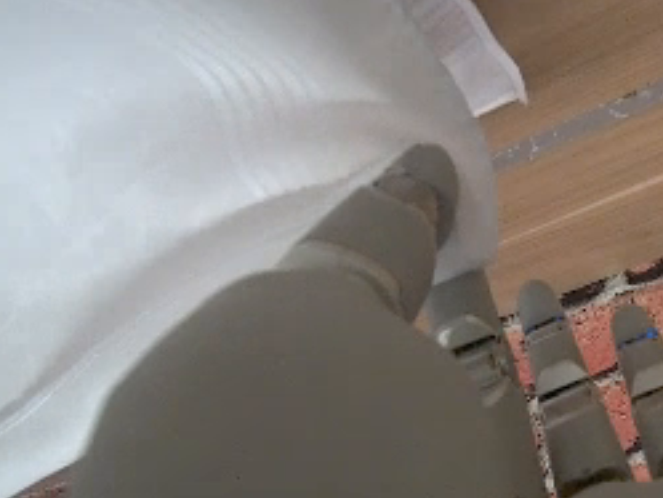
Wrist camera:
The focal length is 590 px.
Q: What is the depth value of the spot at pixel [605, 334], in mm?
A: 483 mm
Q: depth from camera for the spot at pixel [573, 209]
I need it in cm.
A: 34.8 cm
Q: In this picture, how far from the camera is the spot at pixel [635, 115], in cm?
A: 26.5 cm
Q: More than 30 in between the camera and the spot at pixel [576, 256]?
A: nope
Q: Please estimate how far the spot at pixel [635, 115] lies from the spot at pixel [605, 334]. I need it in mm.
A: 271 mm
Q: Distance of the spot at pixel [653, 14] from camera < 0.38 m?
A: yep
